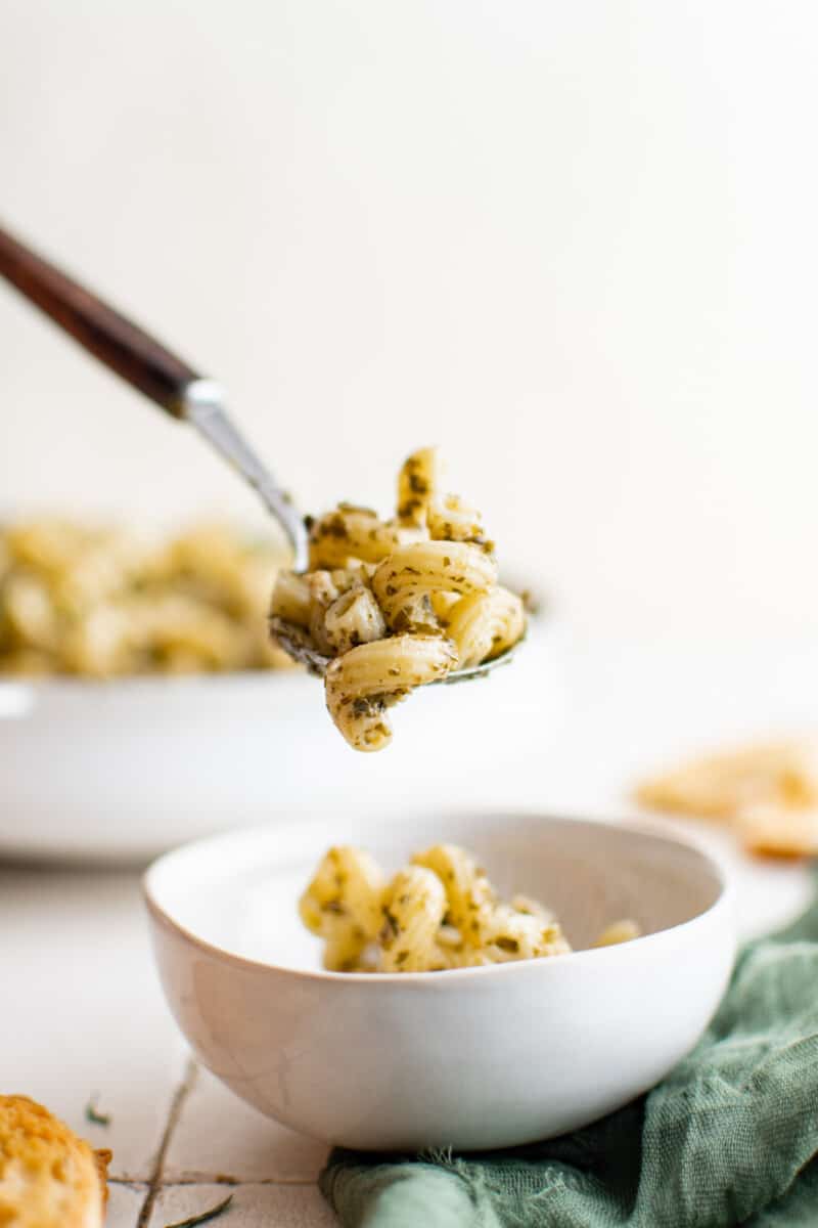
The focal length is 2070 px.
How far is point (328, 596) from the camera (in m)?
0.549
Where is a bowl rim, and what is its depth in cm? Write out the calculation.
Pixel: (441, 975)
Endpoints: (151, 916), (730, 896)
Size in pixels = sqrt((730 - 151)**2 + (916 - 896)**2) = 579 px
Real size ~ 14.8 cm
Distance = focal length * real size / size in pixels = 2070 * 14.8 / 579 = 52.9 cm
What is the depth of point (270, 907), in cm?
61.8
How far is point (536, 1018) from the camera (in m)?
0.491
